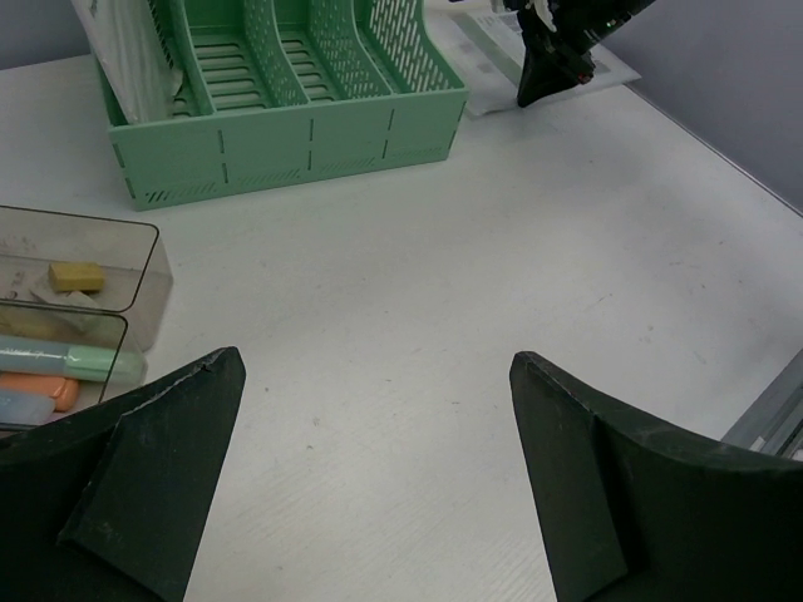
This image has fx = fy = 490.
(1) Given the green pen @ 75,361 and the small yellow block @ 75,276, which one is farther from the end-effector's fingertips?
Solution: small yellow block
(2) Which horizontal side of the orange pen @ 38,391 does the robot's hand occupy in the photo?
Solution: right
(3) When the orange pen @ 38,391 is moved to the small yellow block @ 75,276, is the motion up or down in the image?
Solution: up
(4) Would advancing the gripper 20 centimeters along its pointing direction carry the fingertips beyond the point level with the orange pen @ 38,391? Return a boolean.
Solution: True
